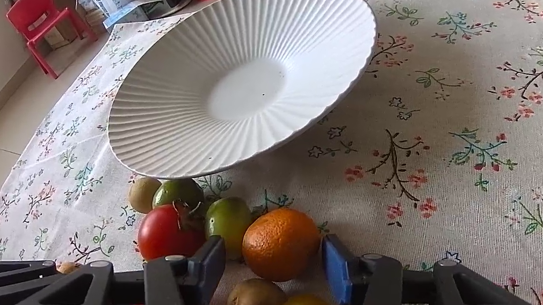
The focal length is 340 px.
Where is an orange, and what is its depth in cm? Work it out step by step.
Pixel: (281, 241)
Endpoints: (253, 271), (308, 217)
Apparent size = √((308 - 253)² + (271 - 217)²) = 77 px
Actual size ≈ 3.6 cm
Distance = focal length × actual size / apparent size = 340 × 3.6 / 77 = 15.9 cm
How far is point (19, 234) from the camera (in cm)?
28.2
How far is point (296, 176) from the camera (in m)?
0.202
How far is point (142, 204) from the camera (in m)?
0.217
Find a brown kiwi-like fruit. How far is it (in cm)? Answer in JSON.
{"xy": [253, 301], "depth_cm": 14.3}
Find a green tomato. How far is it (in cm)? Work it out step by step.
Pixel: (175, 190)
Endpoints: (155, 192), (203, 195)
Apparent size = √((203 - 155)² + (195 - 192)²) = 48 px
Actual size ≈ 3.1 cm
Distance = focal length × actual size / apparent size = 340 × 3.1 / 48 = 22.0 cm
